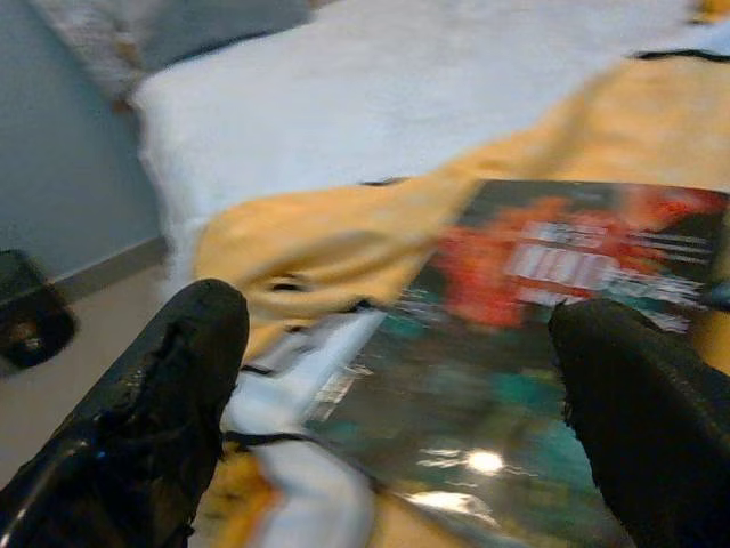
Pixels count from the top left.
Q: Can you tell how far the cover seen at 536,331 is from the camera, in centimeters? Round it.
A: 21 cm.
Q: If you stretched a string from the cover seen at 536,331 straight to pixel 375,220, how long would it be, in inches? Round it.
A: 5 in.
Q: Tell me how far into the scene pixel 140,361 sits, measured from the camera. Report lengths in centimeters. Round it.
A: 7 cm.
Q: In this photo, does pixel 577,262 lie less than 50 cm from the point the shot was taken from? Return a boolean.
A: True
